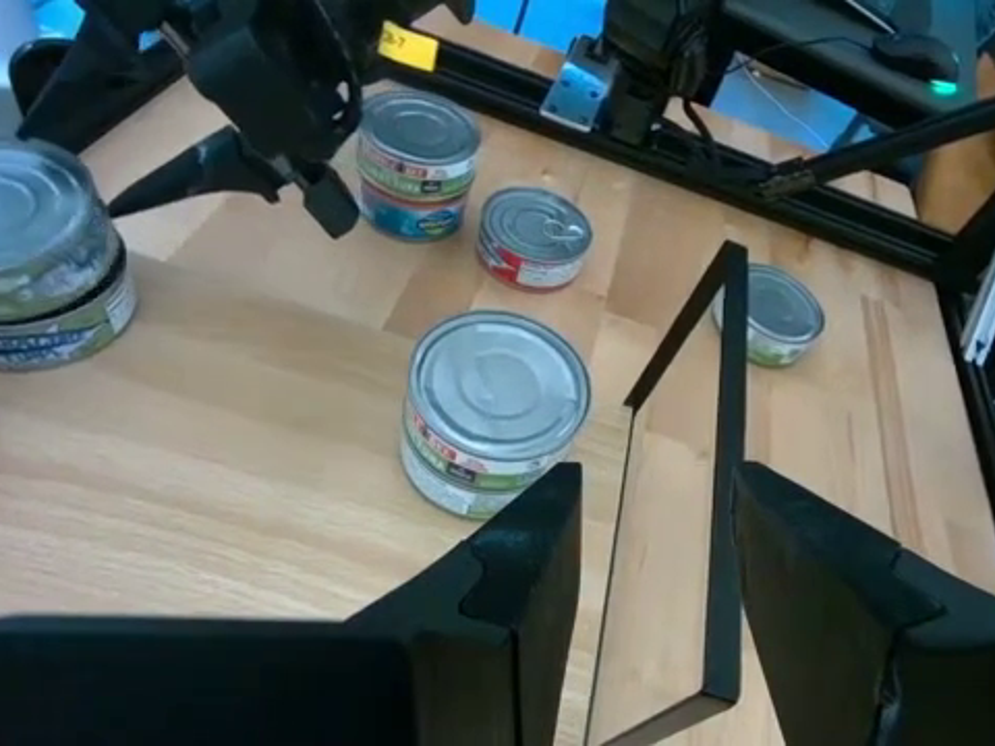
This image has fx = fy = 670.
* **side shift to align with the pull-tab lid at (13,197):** Left: 0.27 meters.
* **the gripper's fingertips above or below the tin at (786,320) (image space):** Below.
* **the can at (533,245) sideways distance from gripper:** Left: 0.06 meters.
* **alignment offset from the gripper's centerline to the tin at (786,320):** Right: 0.14 meters and down: 0.08 meters.
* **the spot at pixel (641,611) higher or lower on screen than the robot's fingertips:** Lower.
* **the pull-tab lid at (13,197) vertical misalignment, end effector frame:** Up: 0.03 meters.
